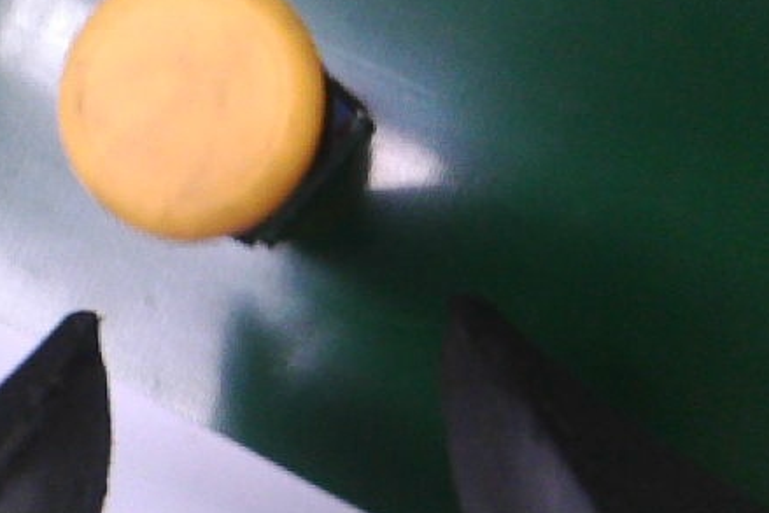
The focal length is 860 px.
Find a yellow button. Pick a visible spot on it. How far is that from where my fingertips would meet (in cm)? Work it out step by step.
Where the fingertips would meet: pixel (289, 372), depth ≈ 11.7 cm
Yellow button: pixel (193, 76), depth ≈ 10.5 cm
Forward = object depth - fingertip depth = 10.5 - 11.7 = -1.2 cm
Right of the fingertips ≈ -1.2 cm
Down from the fingertips ≈ -3.9 cm
Distance = √(forward² + right² + down²) = √((-1.2)² + (-1.2)² + (-3.9)²) = 4.3 cm
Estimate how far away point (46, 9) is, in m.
0.203
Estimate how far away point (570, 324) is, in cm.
17.9
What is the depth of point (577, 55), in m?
0.183
